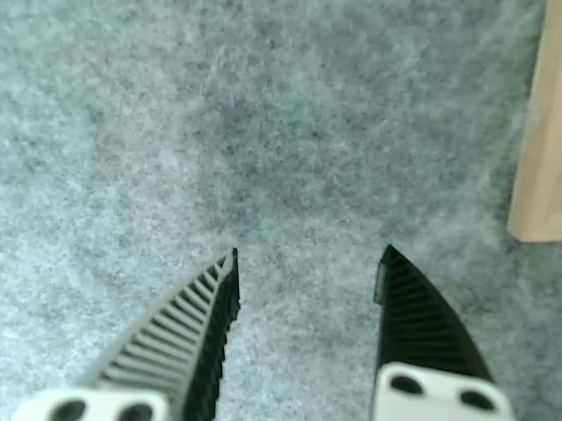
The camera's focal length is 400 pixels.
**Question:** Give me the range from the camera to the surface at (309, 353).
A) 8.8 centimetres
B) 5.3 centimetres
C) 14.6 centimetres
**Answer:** C

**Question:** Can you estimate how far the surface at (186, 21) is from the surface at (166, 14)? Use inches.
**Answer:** 0.2 inches

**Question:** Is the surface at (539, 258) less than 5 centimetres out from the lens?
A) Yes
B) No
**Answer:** B

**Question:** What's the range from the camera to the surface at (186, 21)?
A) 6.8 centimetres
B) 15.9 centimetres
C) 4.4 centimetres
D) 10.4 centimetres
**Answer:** D

